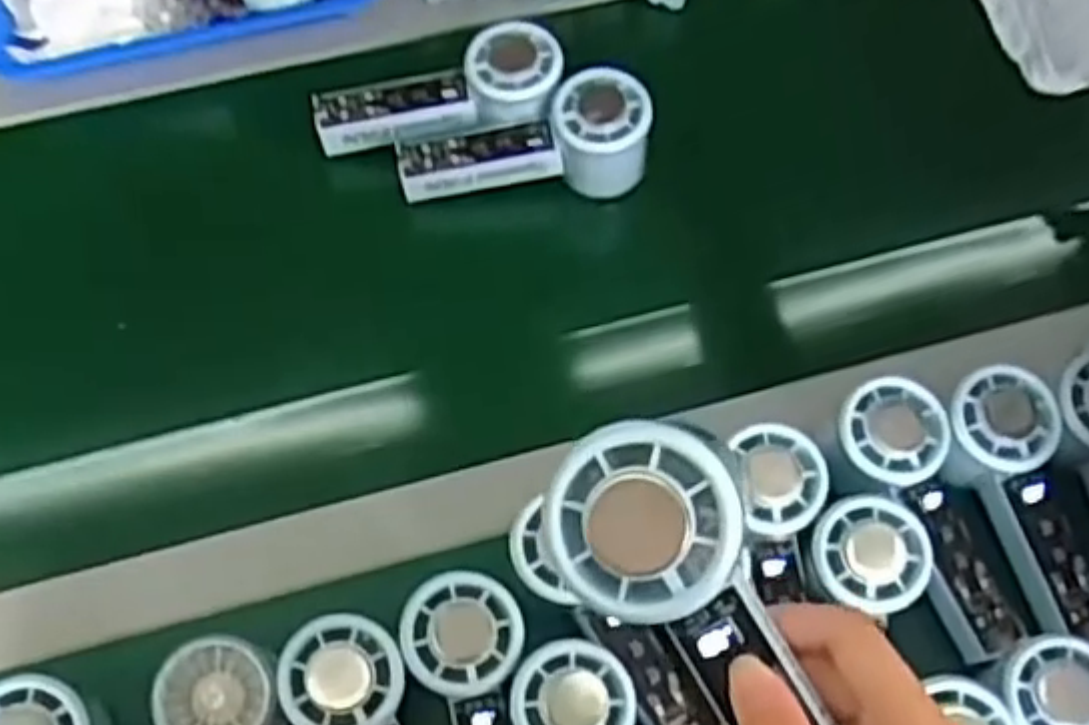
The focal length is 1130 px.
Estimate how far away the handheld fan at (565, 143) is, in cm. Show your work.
Edges: (395, 144), (649, 141)
True span: about 15.2 cm
Span in the image = sqrt((649 - 395)^2 + (144 - 141)^2) = 254 px
Depth = focal length * true span / span in the image = 1130 * 15.2 / 254 = 67.6 cm
